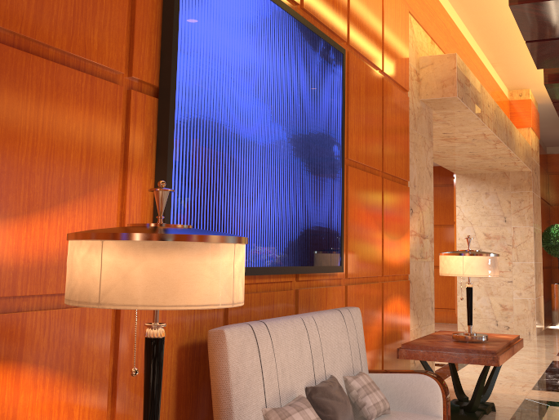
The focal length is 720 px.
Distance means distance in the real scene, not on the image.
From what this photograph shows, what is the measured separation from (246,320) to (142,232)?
1.96 meters

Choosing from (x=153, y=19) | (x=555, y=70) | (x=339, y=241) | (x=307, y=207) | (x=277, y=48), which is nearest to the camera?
(x=153, y=19)

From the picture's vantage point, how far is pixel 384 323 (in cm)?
557

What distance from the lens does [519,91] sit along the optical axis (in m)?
12.4

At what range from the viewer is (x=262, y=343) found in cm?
312

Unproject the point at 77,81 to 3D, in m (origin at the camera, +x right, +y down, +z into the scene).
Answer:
(-0.69, -0.44, 2.46)

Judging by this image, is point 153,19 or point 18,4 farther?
point 153,19

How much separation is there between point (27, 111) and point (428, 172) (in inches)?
210

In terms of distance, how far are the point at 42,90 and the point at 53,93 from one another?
5 cm

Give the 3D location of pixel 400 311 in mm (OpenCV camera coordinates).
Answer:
(985, 824, 5953)

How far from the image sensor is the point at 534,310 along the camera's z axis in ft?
39.8

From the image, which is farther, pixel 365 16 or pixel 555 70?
pixel 555 70

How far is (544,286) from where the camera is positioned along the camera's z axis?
1678 centimetres

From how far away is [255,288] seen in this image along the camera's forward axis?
3692 mm

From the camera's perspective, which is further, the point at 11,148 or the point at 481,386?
the point at 481,386

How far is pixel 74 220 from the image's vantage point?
8.05ft

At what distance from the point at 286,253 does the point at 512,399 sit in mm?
3653

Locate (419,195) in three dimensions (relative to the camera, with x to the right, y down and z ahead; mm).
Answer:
(1307, -135, 6756)

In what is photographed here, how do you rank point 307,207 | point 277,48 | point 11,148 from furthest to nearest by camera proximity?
point 307,207 → point 277,48 → point 11,148

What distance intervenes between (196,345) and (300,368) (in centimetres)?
54

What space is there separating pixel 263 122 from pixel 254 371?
1.25 m

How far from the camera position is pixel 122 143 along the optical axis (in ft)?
8.90

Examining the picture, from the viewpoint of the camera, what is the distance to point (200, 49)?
308 centimetres
